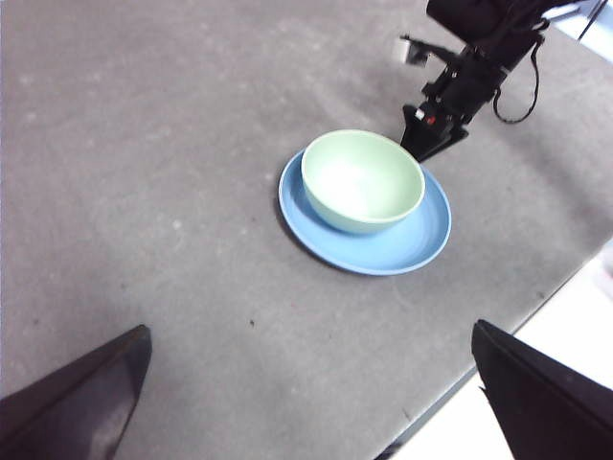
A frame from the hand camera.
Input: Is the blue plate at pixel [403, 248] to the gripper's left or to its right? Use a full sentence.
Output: Relative to the gripper, the blue plate at pixel [403, 248] is on the right.
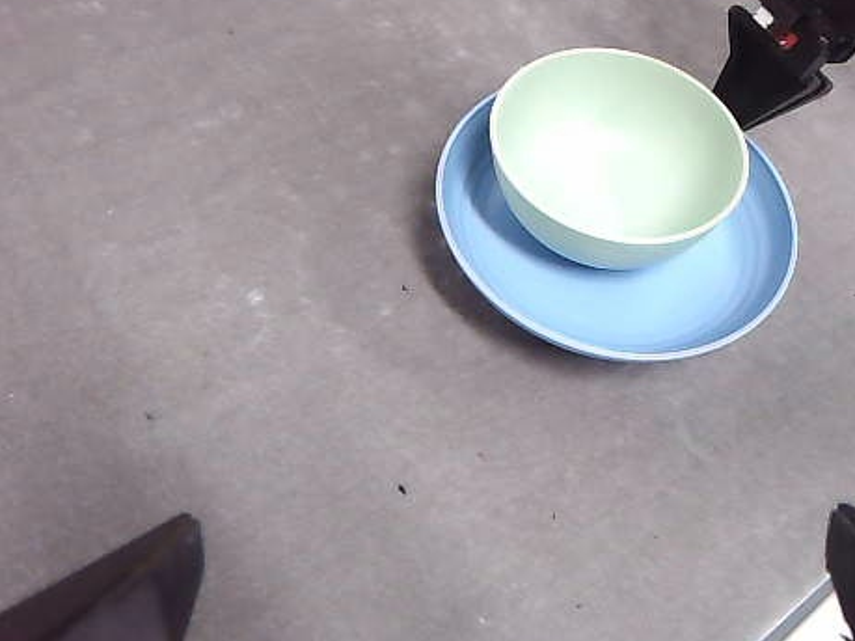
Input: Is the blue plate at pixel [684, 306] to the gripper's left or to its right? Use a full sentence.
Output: Relative to the gripper, the blue plate at pixel [684, 306] is on the right.
